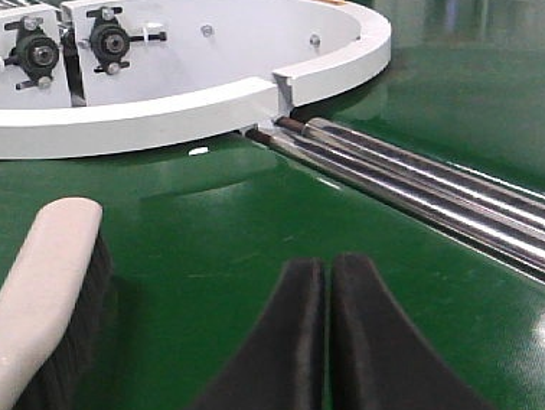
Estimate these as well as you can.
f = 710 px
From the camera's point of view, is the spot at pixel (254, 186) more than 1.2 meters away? no
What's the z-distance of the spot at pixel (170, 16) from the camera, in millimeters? 1145 millimeters
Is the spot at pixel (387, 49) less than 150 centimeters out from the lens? yes
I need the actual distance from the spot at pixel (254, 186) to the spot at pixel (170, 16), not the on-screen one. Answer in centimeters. 65.5 centimeters
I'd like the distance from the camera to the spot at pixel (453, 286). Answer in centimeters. 43.8 centimeters
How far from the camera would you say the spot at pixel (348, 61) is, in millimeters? 748 millimeters
